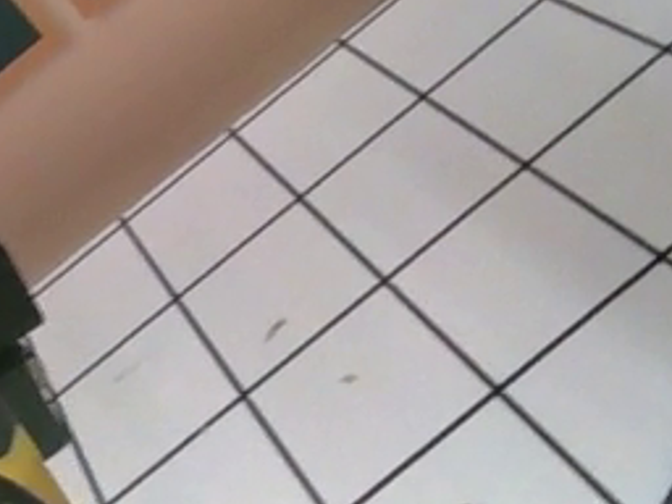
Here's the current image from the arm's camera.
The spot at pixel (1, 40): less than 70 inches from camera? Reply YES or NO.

YES

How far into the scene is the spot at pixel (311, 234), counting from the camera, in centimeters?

63.5

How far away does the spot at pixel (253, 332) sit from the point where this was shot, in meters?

0.607

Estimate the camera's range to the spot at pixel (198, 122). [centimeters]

76.0

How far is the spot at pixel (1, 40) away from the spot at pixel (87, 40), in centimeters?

6.4

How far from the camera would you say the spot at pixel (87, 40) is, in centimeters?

72.9

